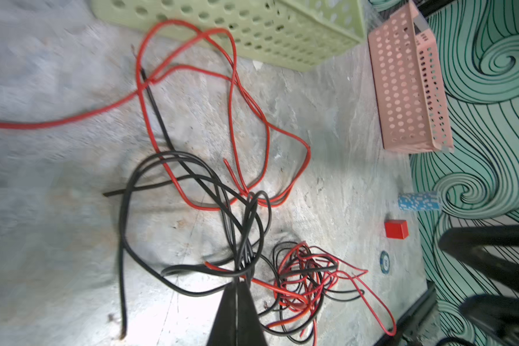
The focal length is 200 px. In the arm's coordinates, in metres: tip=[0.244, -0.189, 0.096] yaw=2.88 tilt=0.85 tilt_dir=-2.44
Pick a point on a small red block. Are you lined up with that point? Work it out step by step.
Small red block: pixel (395, 227)
Where the gripper would land if lowered vertically: (180, 259)
Offset right in the picture ≈ 0.432 m
Offset up in the picture ≈ 0.017 m
Picture right, in the arm's axes = (cos(yaw), sin(yaw)) = (cos(2.88), sin(2.88)) = (-0.966, 0.259)
Picture up, in the arm's axes = (-sin(yaw), cos(yaw)) = (-0.259, -0.966)
Move = offset right · picture right + offset up · picture up = 0.432 · (-0.966, 0.259) + 0.017 · (-0.259, -0.966) = (-0.422, 0.095) m
New position = tip + move = (0.244, -0.189) + (-0.422, 0.095) = (-0.178, -0.094) m
Distance to move = √((-0.422)² + 0.095²) = 0.433 m
Lined up (within 0.02 m)? 0.433 ≥ 0.02, so no
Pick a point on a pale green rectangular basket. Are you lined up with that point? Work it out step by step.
Pale green rectangular basket: pixel (291, 34)
Where the gripper would land if lowered vertically: (180, 259)
Offset right in the picture ≈ 0.081 m
Offset up in the picture ≈ 0.203 m
Picture right, in the arm's axes = (cos(yaw), sin(yaw)) = (cos(2.88), sin(2.88)) = (-0.966, 0.259)
Picture up, in the arm's axes = (-sin(yaw), cos(yaw)) = (-0.259, -0.966)
Move = offset right · picture right + offset up · picture up = 0.081 · (-0.966, 0.259) + 0.203 · (-0.259, -0.966) = (-0.131, -0.175) m
New position = tip + move = (0.244, -0.189) + (-0.131, -0.175) = (0.113, -0.364) m
Distance to move = √((-0.131)² + (-0.175)²) = 0.219 m
Lined up (within 0.02 m)? 0.219 ≥ 0.02, so no
